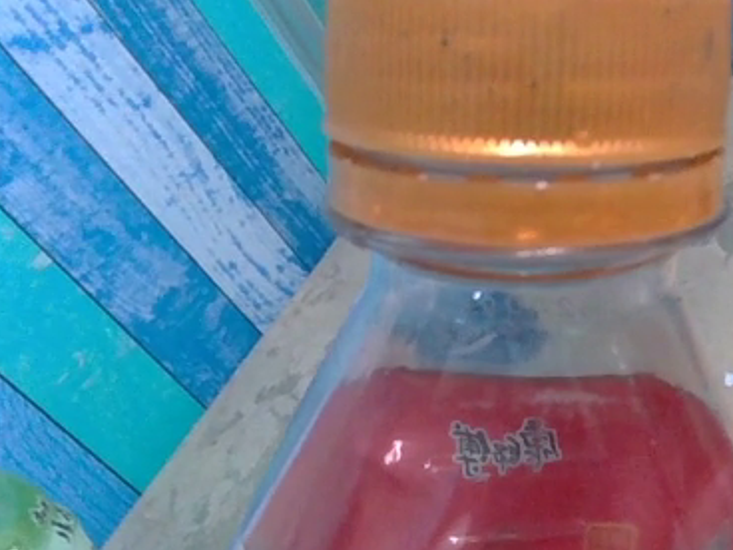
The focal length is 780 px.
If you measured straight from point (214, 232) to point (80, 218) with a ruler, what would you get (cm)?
They're about 12.5 cm apart.

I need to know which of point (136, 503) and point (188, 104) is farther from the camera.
My answer is point (188, 104).

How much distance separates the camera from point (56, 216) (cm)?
66.5 cm.

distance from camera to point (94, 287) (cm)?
Somewhere near 67.4 cm.

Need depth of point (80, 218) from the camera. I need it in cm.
67.9 cm or so.

